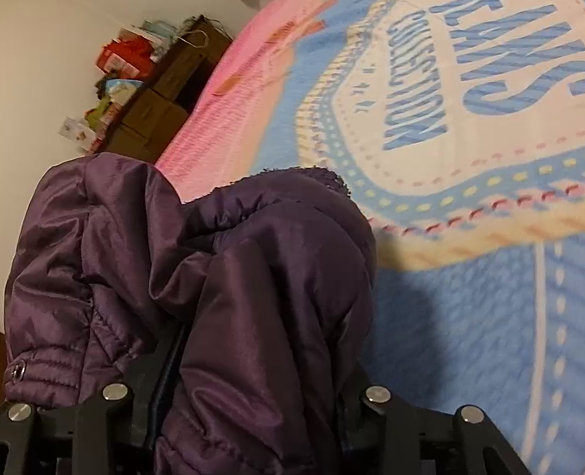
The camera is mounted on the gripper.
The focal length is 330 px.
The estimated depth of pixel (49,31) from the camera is 1558 millimeters.
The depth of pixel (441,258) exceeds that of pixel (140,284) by 41 millimeters.
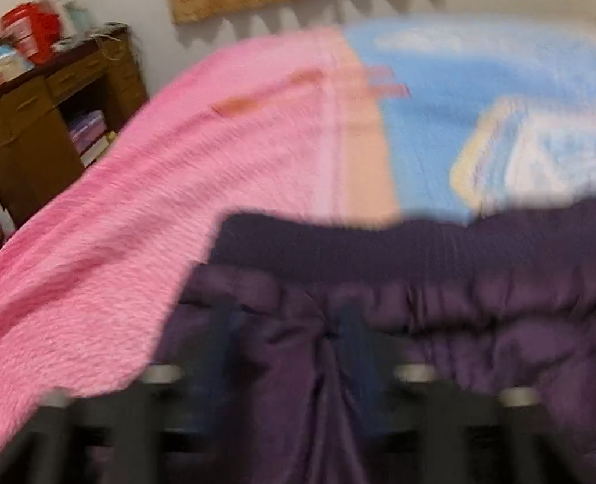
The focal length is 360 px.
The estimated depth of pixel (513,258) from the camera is 157 millimeters.
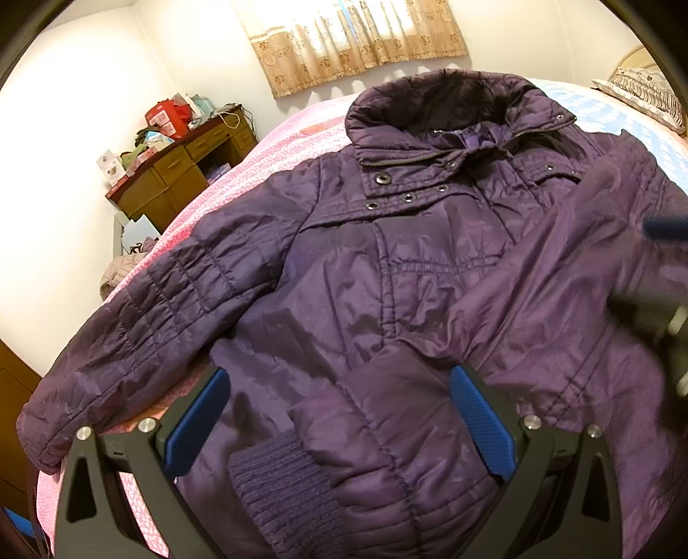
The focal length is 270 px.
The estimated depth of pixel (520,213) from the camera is 132 millimeters.
